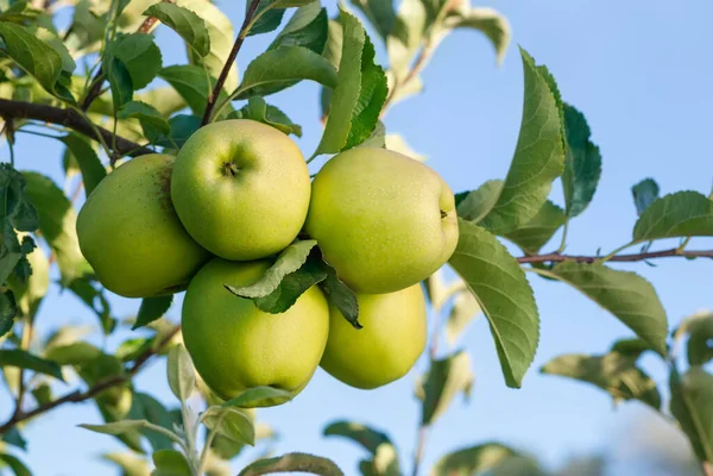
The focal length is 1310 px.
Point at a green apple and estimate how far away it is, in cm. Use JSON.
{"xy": [382, 219], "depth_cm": 63.3}
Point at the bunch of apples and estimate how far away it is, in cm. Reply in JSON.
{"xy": [245, 237], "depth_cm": 62.1}
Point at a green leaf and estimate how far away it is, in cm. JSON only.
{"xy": [530, 154], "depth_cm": 71.9}
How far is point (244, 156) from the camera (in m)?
0.63
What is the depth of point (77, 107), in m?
0.76
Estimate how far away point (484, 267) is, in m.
0.71
